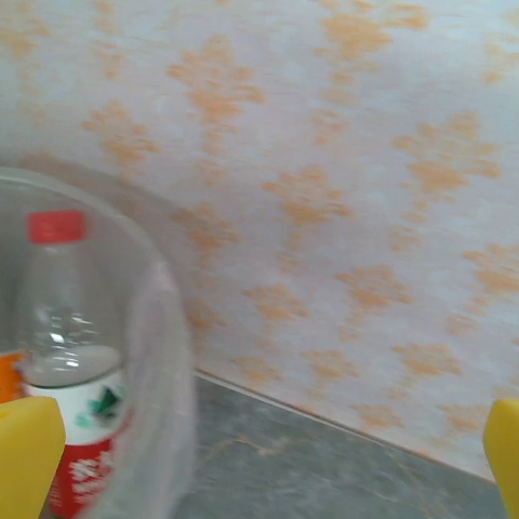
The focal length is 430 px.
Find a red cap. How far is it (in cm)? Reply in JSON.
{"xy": [50, 227], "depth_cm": 26.4}
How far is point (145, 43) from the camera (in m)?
0.251
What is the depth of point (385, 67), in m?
0.217
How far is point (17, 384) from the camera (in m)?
0.270
